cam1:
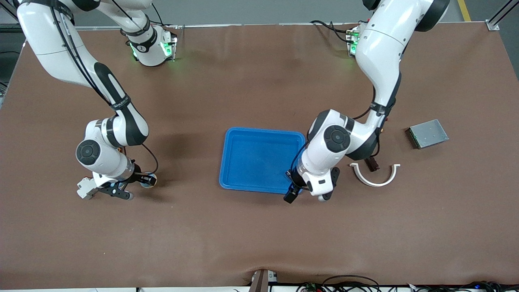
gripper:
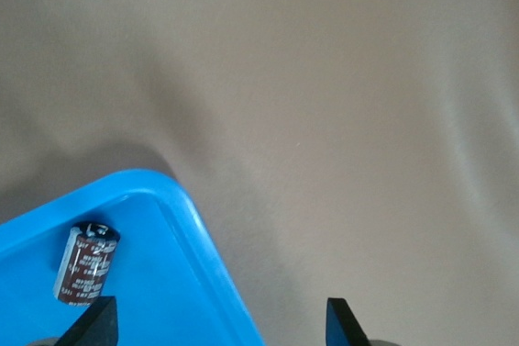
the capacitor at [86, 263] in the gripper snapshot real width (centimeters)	3
